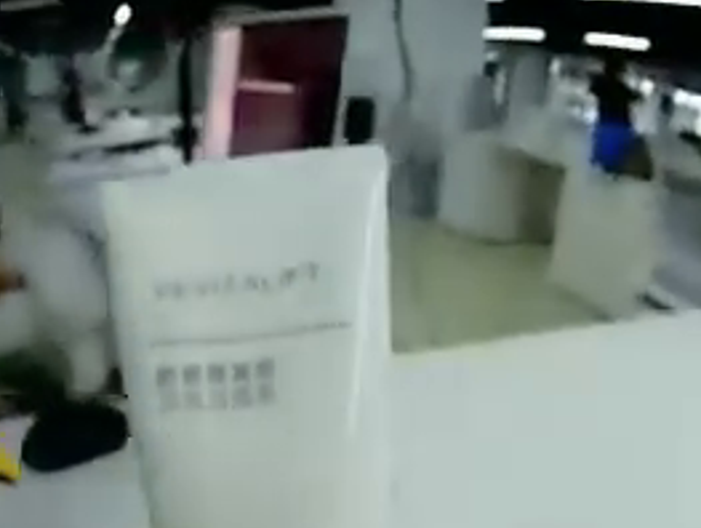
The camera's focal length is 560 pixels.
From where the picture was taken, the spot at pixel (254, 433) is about 0.08m away.
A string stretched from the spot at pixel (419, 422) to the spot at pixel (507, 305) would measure 2.40m.
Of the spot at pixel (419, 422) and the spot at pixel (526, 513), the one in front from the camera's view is the spot at pixel (526, 513).
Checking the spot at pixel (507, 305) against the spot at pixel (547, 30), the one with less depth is the spot at pixel (507, 305).
